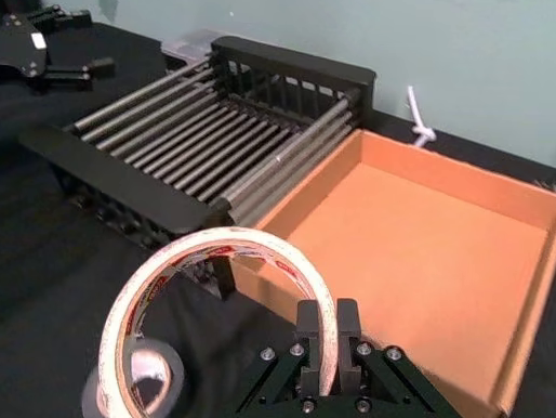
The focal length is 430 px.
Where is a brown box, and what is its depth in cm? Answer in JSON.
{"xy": [442, 246], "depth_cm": 36.3}
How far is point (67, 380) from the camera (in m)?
0.283
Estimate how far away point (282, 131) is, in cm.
48.9
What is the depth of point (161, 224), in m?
0.273
